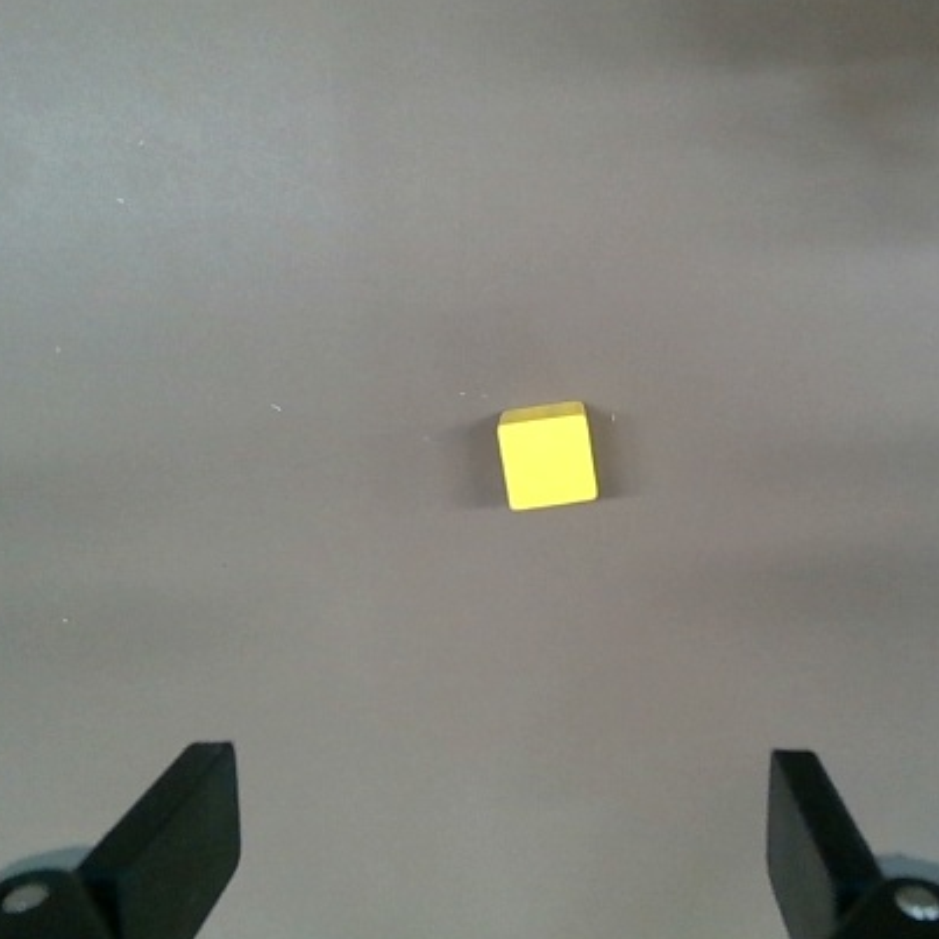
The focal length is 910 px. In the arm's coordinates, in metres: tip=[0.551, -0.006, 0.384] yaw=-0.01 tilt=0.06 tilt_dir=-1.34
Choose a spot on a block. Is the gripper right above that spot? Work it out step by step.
Block: at (545, 458)
Where the gripper would land: (536, 447)
Gap right in the image: about 0.004 m
Gap up in the image: about -0.007 m
Image right, in the arm's axes = (cos(yaw), sin(yaw)) = (cos(-0.01), sin(-0.01)) = (1.000, -0.010)
Image up, in the arm's axes = (-sin(yaw), cos(yaw)) = (0.010, 1.000)
Move = gap right * image right + gap up * image up = 0.004 * (1.000, -0.010) + (-0.007) * (0.010, 1.000) = (0.004, -0.007) m
New position = tip + move = (0.551, -0.006) + (0.004, -0.007) = (0.555, -0.013) m
Distance to move = sqrt(0.004^2 + (-0.007)^2) = 0.008 m
Lined up (within 0.02 m)? 0.008 < 0.02, so yes
